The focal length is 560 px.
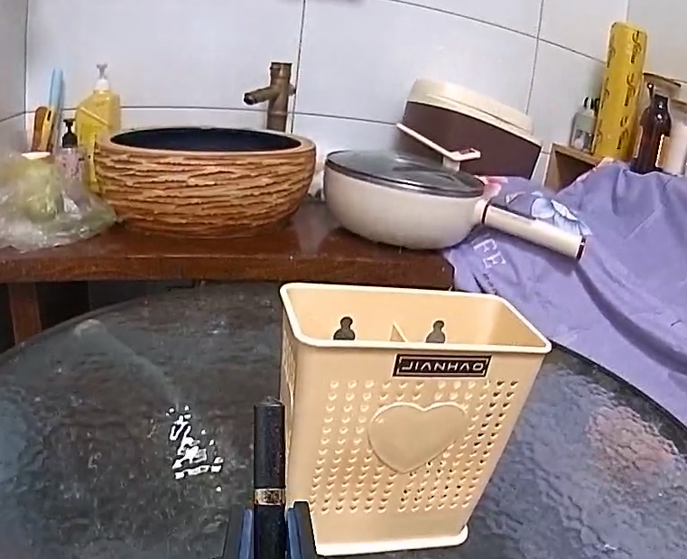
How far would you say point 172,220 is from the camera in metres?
0.816

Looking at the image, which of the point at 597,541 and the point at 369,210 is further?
the point at 369,210

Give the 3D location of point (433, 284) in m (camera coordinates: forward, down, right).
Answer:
(0.905, 0.005, 0.148)

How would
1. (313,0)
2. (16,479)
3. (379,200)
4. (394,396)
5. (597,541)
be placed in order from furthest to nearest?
(313,0), (379,200), (597,541), (16,479), (394,396)

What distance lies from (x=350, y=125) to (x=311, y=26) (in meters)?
0.248

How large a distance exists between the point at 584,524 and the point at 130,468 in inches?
13.90

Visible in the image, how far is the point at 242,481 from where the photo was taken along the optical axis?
1.216 ft

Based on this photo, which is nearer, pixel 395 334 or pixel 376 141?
pixel 395 334

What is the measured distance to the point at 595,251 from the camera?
35.22 inches

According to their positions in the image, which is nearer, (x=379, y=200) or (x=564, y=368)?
(x=564, y=368)

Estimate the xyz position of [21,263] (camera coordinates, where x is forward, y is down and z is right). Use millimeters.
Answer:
(718, -40, -469)

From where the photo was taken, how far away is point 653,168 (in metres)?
1.098

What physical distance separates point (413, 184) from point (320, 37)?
0.517 metres

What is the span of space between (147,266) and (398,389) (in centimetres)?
59.2

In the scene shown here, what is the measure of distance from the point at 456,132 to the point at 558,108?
496mm

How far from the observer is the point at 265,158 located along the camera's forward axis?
2.668 feet

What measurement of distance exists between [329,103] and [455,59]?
1.090 ft

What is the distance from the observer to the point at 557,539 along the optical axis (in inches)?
14.00

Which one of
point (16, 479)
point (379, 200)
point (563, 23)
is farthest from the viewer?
point (563, 23)

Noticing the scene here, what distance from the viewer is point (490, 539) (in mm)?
350

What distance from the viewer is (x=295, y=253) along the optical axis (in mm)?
839

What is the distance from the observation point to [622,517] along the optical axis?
15.24 inches

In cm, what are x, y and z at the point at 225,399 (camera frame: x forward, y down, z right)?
(46.7, 10.4, -10.3)
